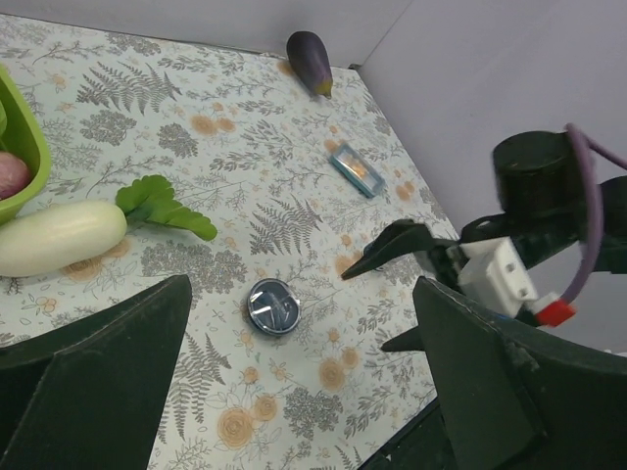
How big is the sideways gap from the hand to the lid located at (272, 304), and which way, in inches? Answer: The side-to-side move that centers the gripper on the lid located at (272, 304) is 1.6 inches to the left.
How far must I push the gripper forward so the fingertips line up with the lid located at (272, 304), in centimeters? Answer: Projected onto the approach axis, the distance from the fingertips to the lid located at (272, 304) comes to 16.6 centimeters.
